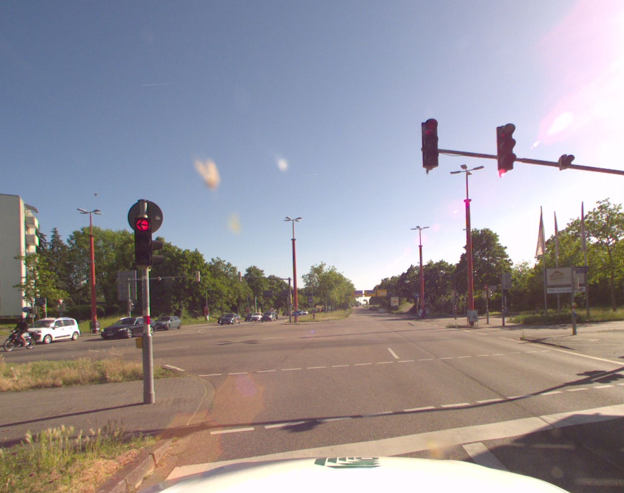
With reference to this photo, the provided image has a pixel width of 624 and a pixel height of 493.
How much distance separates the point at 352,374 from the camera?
9.20m

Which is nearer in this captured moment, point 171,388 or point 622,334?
point 171,388

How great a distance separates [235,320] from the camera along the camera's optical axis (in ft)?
173

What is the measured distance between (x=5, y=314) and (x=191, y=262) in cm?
2600

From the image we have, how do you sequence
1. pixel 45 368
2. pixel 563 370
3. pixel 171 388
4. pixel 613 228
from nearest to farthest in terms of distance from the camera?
1. pixel 171 388
2. pixel 563 370
3. pixel 45 368
4. pixel 613 228

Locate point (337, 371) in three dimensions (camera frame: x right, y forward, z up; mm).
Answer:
(659, 9652, -3143)

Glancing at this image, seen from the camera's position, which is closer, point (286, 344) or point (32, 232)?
point (286, 344)

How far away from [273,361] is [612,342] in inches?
516

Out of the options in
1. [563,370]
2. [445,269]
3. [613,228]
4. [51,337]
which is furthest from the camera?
[445,269]

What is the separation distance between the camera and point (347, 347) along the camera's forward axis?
50.4 ft

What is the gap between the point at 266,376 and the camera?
919cm

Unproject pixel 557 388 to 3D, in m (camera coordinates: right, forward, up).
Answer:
(4.60, 6.72, -2.59)

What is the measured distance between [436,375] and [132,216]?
23.2 feet

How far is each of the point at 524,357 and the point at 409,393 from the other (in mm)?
6674

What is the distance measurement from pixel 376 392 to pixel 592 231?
37.4m

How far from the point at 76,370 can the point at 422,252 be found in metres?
49.5

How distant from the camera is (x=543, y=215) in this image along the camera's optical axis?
33.9m

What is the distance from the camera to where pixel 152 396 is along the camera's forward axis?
6.82 metres

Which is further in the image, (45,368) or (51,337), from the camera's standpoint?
(51,337)

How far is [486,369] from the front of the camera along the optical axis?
924 centimetres

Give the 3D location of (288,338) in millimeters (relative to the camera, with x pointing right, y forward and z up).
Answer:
(-1177, 20726, -4919)

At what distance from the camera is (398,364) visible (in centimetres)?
1047

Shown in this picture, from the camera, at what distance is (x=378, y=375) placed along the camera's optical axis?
8.86m
